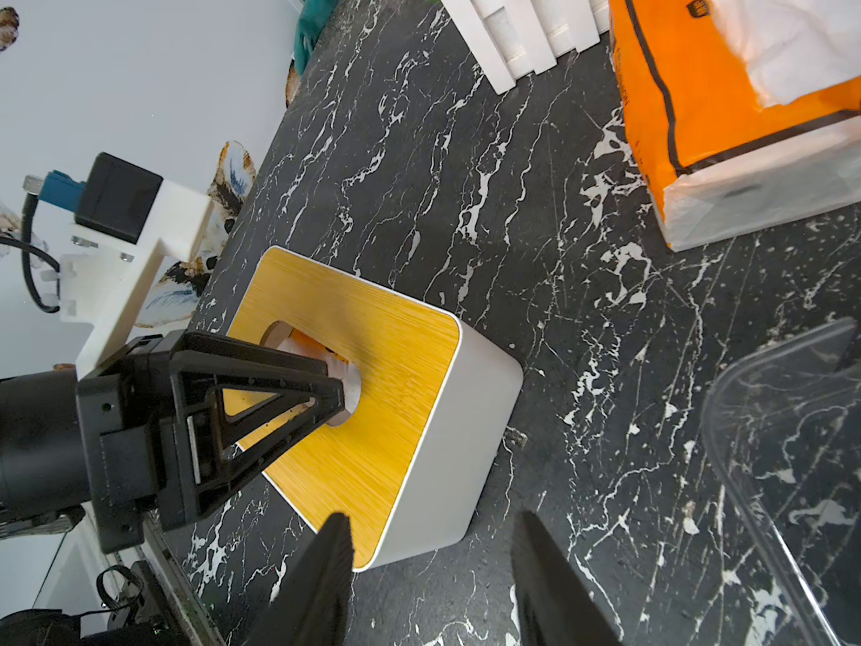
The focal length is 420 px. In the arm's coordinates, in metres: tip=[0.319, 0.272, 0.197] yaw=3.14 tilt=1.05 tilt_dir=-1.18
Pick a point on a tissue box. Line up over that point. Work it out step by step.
Tissue box: at (744, 166)
Going straight down, the gripper lands at: (617, 525)
Gap right in the picture ≈ 0.095 m
Gap up in the picture ≈ 0.137 m
Picture right, in the arm's axes = (cos(yaw), sin(yaw)) = (cos(3.14), sin(3.14)) = (-1.000, 0.002)
Picture up, in the arm's axes = (-sin(yaw), cos(yaw)) = (-0.002, -1.000)
Move = gap right · picture right + gap up · picture up = 0.095 · (-1.000, 0.002) + 0.137 · (-0.002, -1.000) = (-0.095, -0.137) m
Target = tip + move = (0.319, 0.272) + (-0.095, -0.137) = (0.224, 0.135) m
Length of the move = √((-0.095)² + (-0.137)²) = 0.167 m
Lined up before moving (within 0.02 m)? 0.167 ≥ 0.02, so no
